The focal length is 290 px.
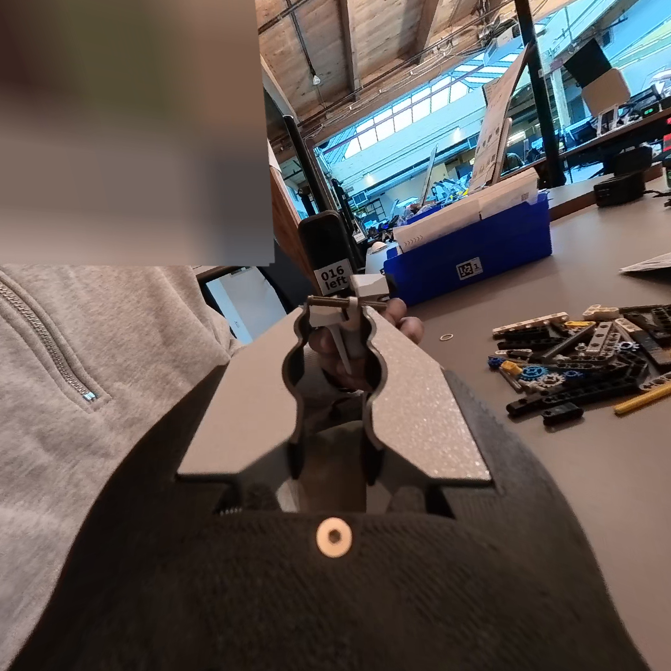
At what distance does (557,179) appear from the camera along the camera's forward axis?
1.404 metres

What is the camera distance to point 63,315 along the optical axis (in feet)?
0.621

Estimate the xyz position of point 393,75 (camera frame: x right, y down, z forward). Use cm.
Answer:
(98.5, -439.2, 493.0)

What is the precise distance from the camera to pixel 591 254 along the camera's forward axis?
43.3 cm

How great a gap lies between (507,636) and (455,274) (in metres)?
0.556

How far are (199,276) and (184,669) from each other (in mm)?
736

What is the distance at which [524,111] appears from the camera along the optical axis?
4.503 metres

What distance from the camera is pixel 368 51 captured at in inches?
170.86

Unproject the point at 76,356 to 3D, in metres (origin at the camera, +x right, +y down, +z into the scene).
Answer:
(-0.165, 0.013, 0.188)

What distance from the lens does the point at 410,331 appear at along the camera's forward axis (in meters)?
0.234

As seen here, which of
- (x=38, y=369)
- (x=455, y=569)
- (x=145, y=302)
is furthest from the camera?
(x=145, y=302)

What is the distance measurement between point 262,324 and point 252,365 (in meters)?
4.520

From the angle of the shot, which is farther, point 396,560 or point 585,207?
point 585,207

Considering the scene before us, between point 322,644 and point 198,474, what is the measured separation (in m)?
0.039

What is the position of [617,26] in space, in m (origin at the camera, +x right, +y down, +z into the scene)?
(4.312, -4.733, 4.456)

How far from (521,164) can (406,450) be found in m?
5.223

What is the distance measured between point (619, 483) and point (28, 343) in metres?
0.325

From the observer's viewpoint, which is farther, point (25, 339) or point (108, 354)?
point (108, 354)

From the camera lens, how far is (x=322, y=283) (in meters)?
0.311

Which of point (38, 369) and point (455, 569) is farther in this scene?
point (38, 369)

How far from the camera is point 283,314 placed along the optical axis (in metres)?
4.953

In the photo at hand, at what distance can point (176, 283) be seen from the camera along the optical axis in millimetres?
303

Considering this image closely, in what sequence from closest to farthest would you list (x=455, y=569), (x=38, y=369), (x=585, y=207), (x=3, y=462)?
(x=455, y=569) < (x=3, y=462) < (x=38, y=369) < (x=585, y=207)
